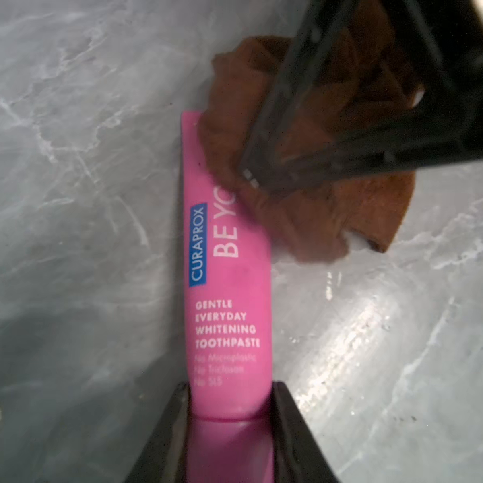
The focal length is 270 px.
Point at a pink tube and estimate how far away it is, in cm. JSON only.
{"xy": [228, 317], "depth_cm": 9.3}
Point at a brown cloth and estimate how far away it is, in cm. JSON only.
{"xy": [360, 203], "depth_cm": 11.9}
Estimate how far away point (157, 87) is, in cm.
14.4
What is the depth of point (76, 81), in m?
0.141
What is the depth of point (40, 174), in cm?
12.8
